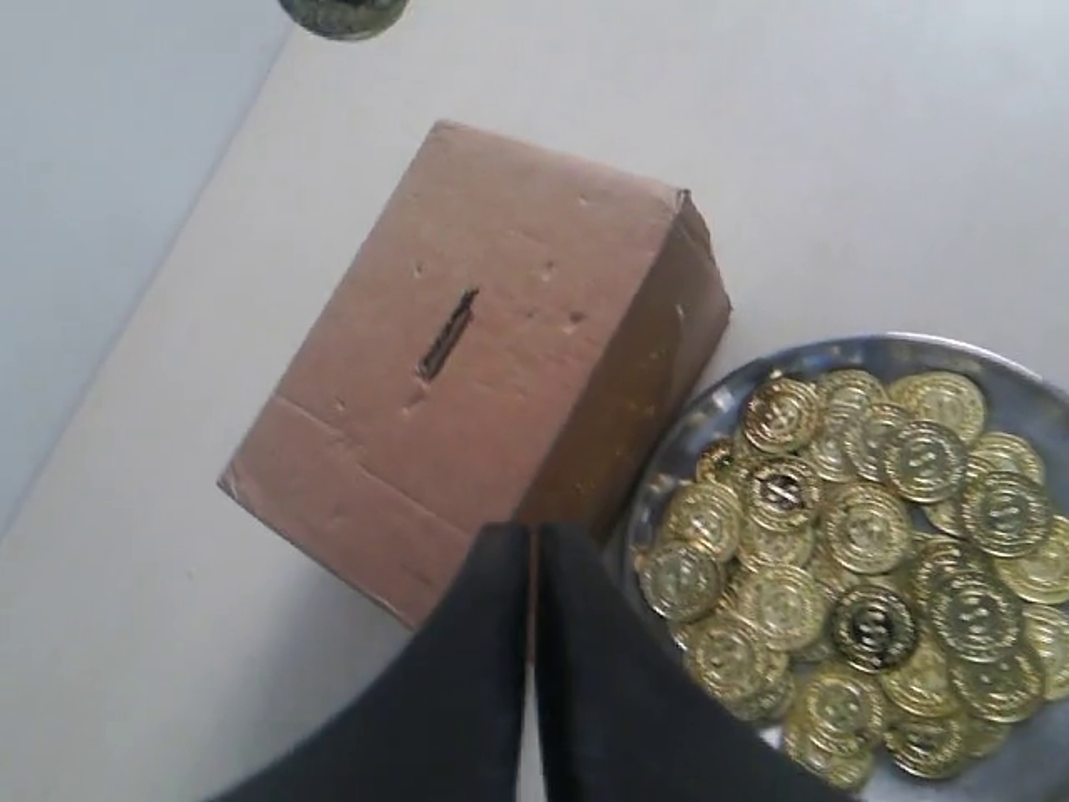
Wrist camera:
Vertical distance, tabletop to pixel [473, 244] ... 4 in.
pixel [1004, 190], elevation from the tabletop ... 0 in.
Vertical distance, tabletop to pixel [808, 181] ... 0 in.
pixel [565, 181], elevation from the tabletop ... 4 in.
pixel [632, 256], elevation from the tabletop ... 4 in.
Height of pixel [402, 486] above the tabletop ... 4 in.
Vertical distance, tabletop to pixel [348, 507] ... 4 in.
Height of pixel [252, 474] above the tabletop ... 4 in.
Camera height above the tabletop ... 15 in.
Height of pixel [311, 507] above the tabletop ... 4 in.
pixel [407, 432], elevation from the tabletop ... 4 in.
